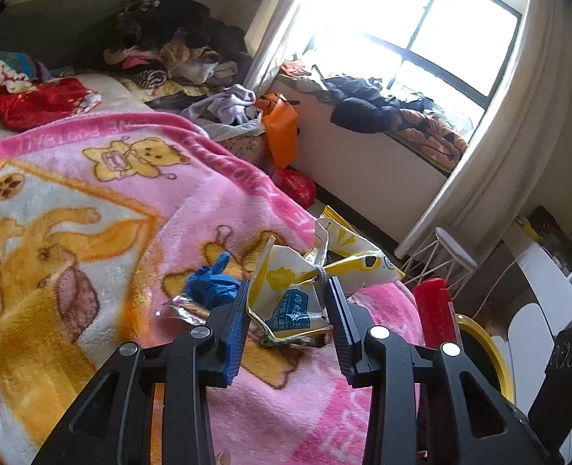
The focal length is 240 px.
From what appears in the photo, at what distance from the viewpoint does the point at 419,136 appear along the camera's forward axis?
120.0cm

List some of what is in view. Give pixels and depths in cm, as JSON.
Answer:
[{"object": "pink blanket", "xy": [89, 199], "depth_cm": 26.0}]

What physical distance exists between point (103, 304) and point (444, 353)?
0.826 ft

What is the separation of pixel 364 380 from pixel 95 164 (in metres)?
0.477

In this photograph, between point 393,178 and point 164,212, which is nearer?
point 164,212

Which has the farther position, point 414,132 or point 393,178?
point 393,178

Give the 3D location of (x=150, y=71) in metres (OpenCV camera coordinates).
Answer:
(-0.809, -0.953, 1.043)

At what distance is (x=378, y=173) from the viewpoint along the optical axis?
1428 mm

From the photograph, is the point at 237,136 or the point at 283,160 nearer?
the point at 237,136

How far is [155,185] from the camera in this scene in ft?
1.149

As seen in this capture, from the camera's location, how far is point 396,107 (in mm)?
1238

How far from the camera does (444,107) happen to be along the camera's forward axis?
1213mm

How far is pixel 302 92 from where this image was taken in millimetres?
1502

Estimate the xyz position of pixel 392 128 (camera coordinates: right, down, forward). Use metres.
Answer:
(0.642, -0.627, 1.270)

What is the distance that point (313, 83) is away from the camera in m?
1.463

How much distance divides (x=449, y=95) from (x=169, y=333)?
92.12 inches

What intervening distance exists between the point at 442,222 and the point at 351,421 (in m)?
1.274

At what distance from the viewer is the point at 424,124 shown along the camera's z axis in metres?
1.182
